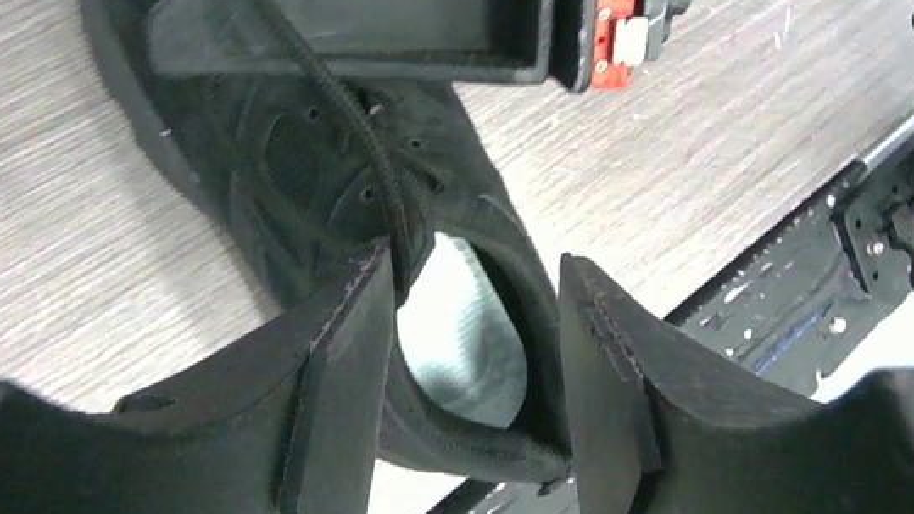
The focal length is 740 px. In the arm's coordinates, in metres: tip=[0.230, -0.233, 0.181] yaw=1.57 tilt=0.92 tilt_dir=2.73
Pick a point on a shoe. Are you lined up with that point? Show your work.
Shoe: pixel (328, 163)
Spot straight below the gripper: (356, 221)
Offset right in the image ≈ -0.006 m
Offset up in the image ≈ 0.017 m
Image right, in the arm's axes = (cos(yaw), sin(yaw)) = (cos(1.57), sin(1.57)) = (0.001, 1.000)
Image up, in the arm's axes = (-sin(yaw), cos(yaw)) = (-1.000, 0.001)
Move = offset right × image right + offset up × image up = -0.006 × (0.001, 1.000) + 0.017 × (-1.000, 0.001) = (-0.017, -0.006) m
Goal = tip + move = (0.230, -0.233) + (-0.017, -0.006) = (0.213, -0.239) m
Length of the move = √((-0.017)² + (-0.006)²) = 0.018 m
Lined up (within 0.02 m)? 0.018 < 0.02, so yes
